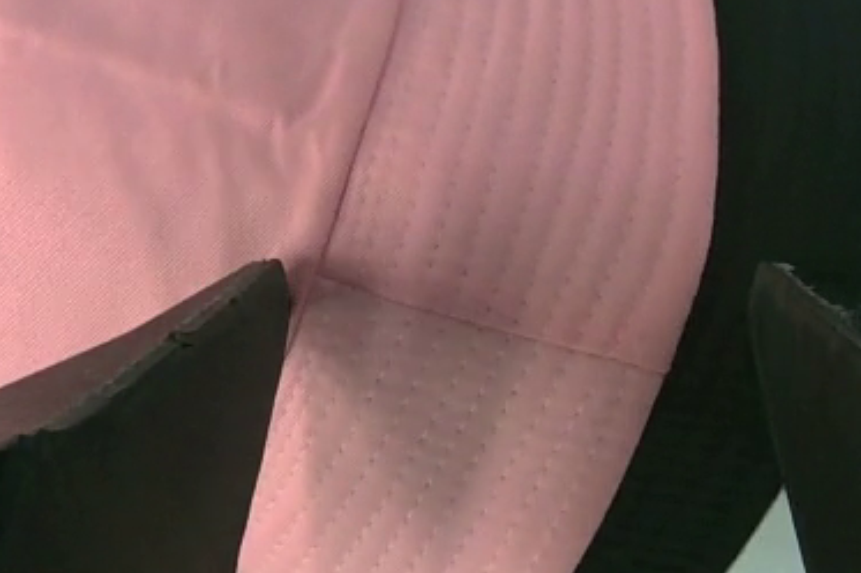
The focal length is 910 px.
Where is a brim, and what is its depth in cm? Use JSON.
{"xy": [497, 303], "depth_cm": 15.9}
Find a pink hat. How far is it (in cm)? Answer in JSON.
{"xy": [107, 58], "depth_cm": 15.3}
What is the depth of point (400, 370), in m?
0.160
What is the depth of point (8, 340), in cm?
15.1
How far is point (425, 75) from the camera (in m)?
0.162
